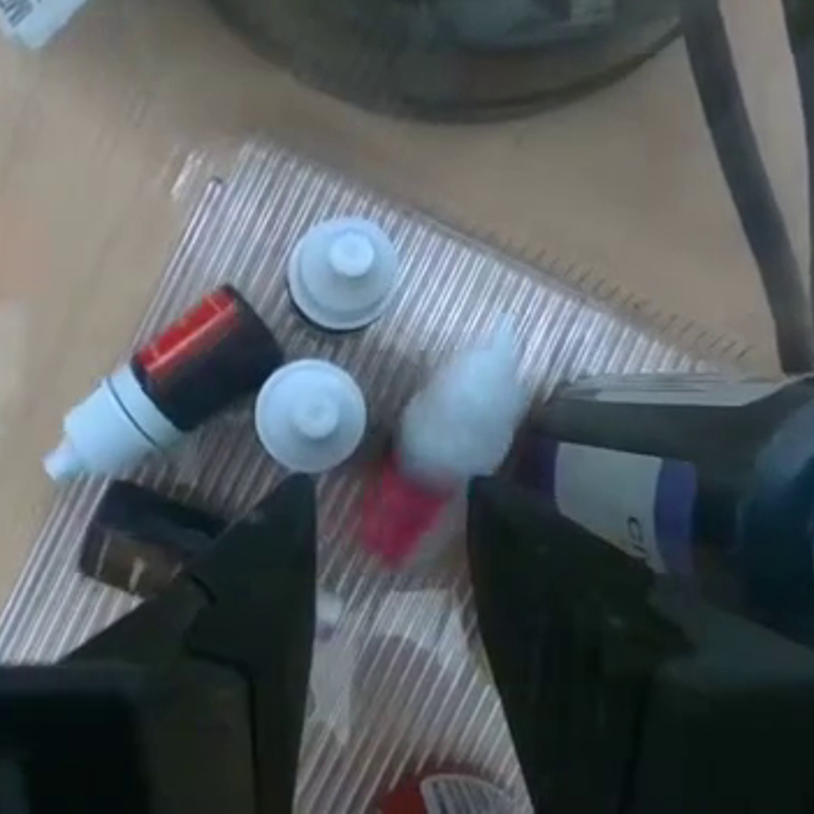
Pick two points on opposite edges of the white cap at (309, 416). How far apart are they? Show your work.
Physical size ≈ 1.7 cm
Edge pixels: (256, 416), (365, 416)
Size in pixels = 365 − 256 = 109 px
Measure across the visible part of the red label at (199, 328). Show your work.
Physical size ≈ 2.0 cm
Edge pixels: (144, 373), (232, 302)
Size in pixels = √((232 − 144)² + (373 − 302)²) = 113 px
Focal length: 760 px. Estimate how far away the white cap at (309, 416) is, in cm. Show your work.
Distance from the camera = focal length × physical size / size in pixels = 760 × 1.7 / 109 = 11.9 cm
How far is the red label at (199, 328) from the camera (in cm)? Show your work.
Distance from the camera = focal length × physical size / size in pixels = 760 × 2.0 / 113 = 13.5 cm
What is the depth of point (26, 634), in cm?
15.4
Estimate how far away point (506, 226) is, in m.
0.154
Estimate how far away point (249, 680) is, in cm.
7.2
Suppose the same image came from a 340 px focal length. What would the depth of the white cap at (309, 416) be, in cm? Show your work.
Distance from the camera = focal length × physical size / size in pixels = 340 × 1.7 / 109 = 5.3 cm
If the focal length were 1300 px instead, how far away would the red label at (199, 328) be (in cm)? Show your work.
Distance from the camera = focal length × physical size / size in pixels = 1300 × 2.0 / 113 = 23.0 cm
